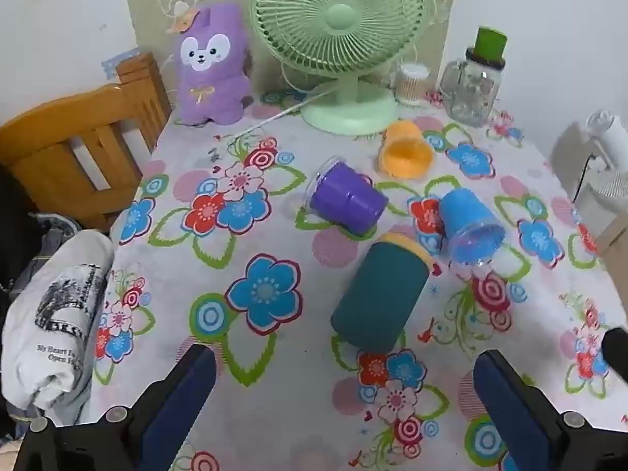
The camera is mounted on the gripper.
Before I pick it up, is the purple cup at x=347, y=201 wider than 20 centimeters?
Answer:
No.
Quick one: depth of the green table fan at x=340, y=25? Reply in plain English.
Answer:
Along the camera's viewing axis, the green table fan at x=340, y=25 is 30.2 centimeters out.
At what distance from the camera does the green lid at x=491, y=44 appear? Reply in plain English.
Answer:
Seen from the camera, the green lid at x=491, y=44 lies at a depth of 40.2 centimeters.
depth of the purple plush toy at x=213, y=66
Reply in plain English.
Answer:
The purple plush toy at x=213, y=66 is at a depth of 42.6 centimeters.
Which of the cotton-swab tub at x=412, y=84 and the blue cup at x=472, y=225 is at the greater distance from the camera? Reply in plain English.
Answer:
Measured from the camera, the farther of the cotton-swab tub at x=412, y=84 and the blue cup at x=472, y=225 is the cotton-swab tub.
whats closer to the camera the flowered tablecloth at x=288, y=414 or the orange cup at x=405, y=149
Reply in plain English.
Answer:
Looking at the flowered tablecloth at x=288, y=414 and the orange cup at x=405, y=149, the camera sits closer to the flowered tablecloth.
